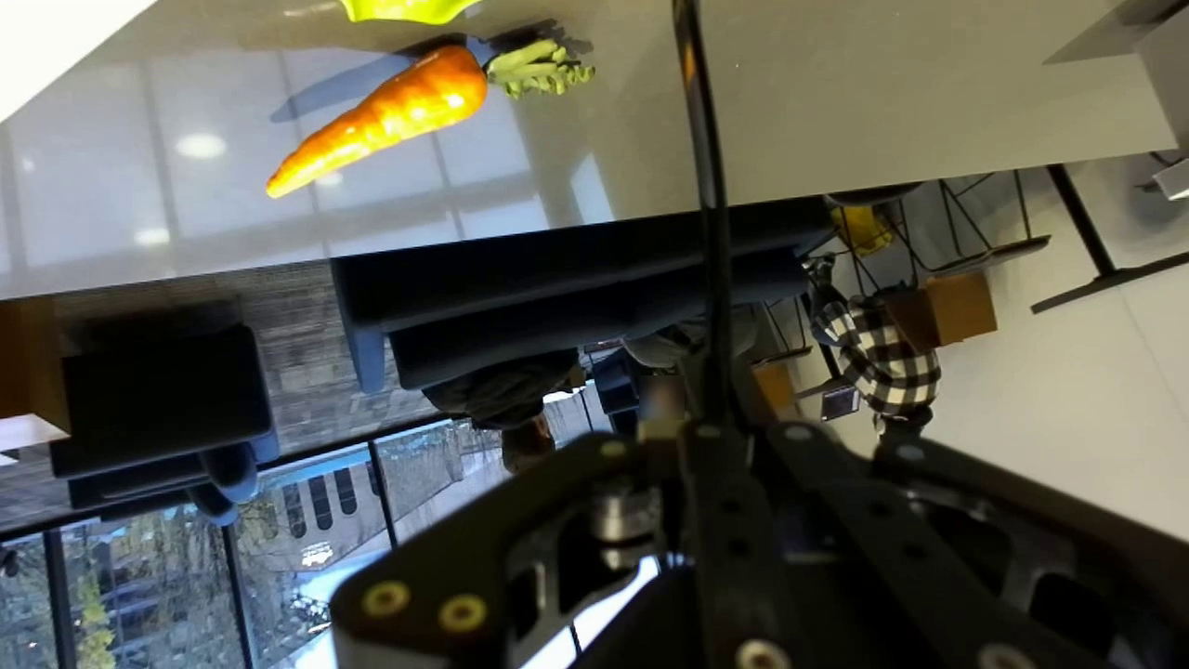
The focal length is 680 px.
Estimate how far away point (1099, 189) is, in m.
3.26
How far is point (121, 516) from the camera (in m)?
3.72
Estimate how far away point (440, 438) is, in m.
6.61
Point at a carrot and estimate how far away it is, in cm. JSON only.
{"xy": [435, 94], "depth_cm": 37.8}
